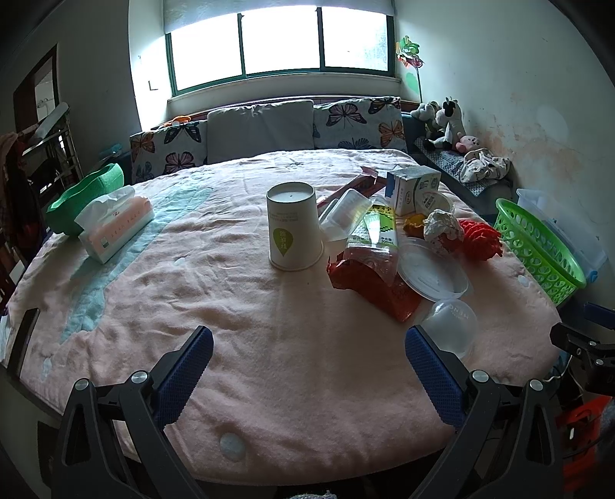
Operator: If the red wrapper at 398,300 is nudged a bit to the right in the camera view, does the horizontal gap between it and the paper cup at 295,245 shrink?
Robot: no
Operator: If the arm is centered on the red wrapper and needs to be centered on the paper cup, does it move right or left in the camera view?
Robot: left
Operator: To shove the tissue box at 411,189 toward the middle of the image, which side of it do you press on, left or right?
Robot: right
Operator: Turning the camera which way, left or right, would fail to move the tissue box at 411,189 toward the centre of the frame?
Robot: left
